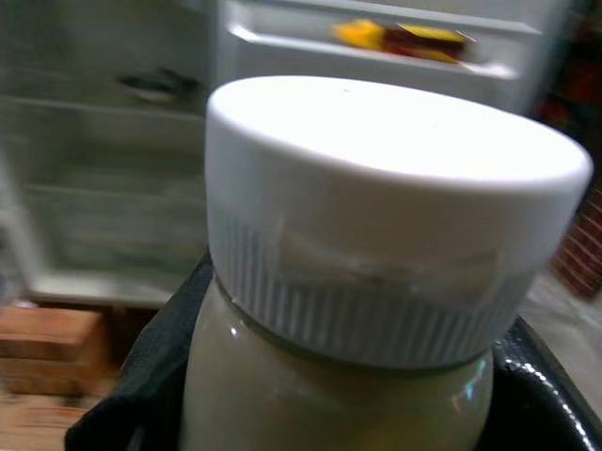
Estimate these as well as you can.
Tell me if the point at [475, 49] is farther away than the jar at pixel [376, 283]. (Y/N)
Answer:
Y
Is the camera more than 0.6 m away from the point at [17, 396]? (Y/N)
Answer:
Y
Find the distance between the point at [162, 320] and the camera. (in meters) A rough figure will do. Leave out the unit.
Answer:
0.07
